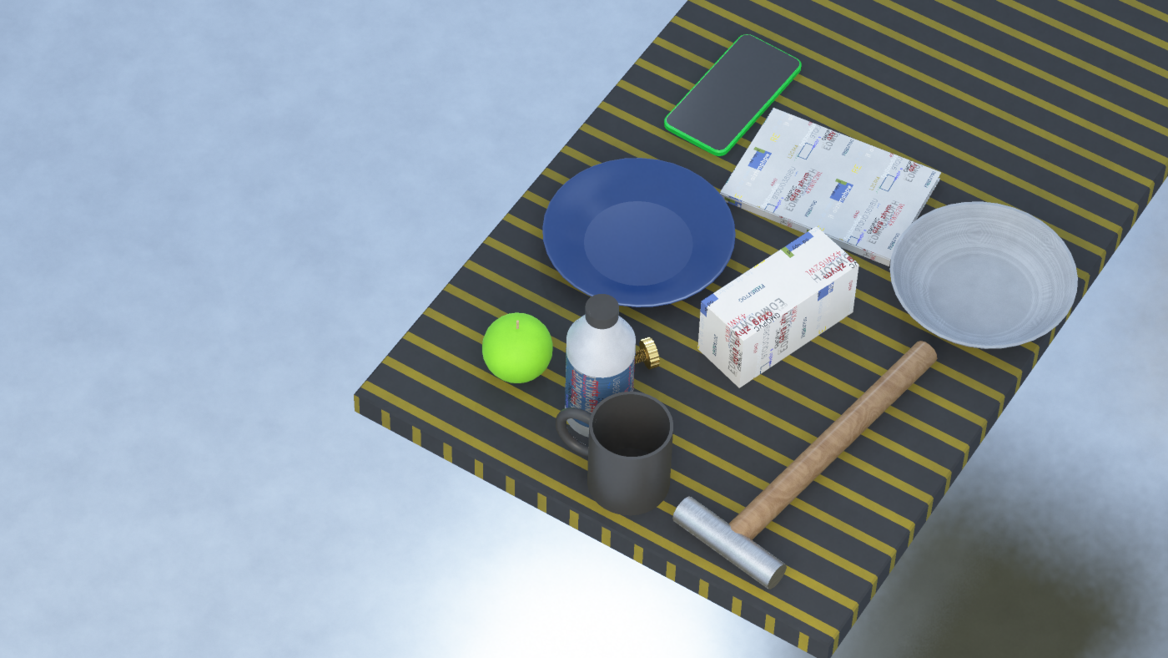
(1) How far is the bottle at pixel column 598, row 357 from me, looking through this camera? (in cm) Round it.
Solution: That's 314 cm.
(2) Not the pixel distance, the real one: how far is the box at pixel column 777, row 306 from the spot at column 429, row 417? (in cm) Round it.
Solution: I get 34 cm.
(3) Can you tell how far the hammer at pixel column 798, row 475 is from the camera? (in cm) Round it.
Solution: That's 318 cm.
